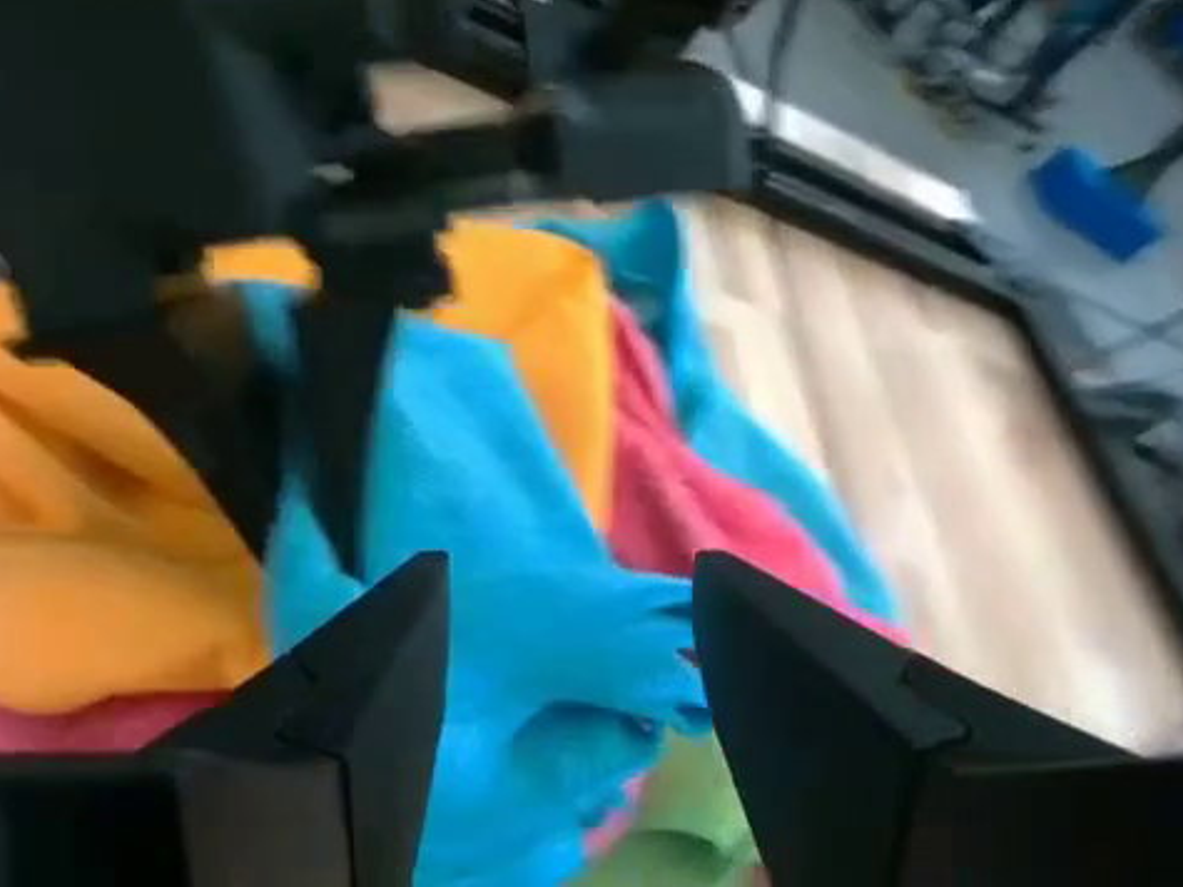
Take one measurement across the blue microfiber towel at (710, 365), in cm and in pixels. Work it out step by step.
Actual span ≈ 21.4 cm
Edges: (608, 220), (890, 622)
Apparent span = √((890 - 608)² + (622 - 220)²) = 491 px
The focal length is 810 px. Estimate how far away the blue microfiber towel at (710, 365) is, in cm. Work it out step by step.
Distance = focal length × actual span / apparent span = 810 × 21.4 / 491 = 35.3 cm
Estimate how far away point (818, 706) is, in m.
0.074
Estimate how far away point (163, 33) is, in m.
0.087
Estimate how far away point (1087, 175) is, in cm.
359.4
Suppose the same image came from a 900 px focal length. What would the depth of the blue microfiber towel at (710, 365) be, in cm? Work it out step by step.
Distance = focal length × actual span / apparent span = 900 × 21.4 / 491 = 39.2 cm
